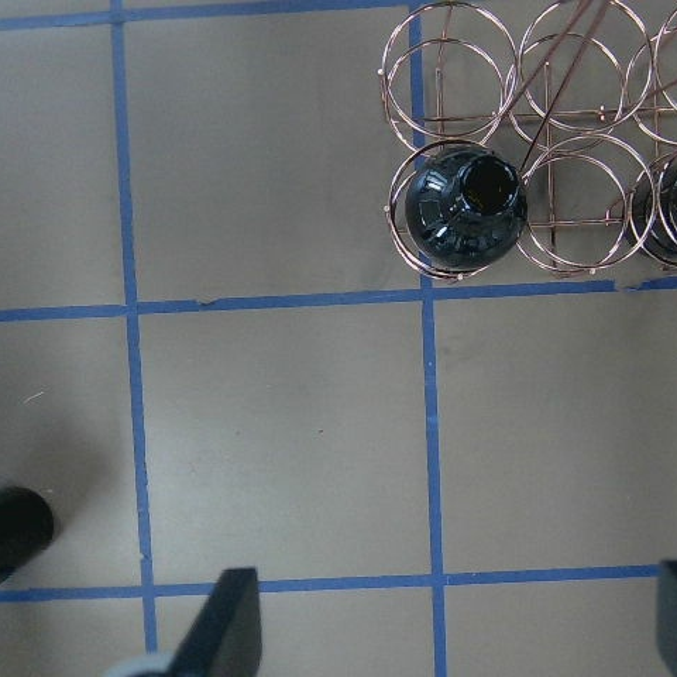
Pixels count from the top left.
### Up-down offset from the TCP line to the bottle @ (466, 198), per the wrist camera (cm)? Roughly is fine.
up 11

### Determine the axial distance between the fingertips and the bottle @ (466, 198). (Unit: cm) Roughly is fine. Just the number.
13

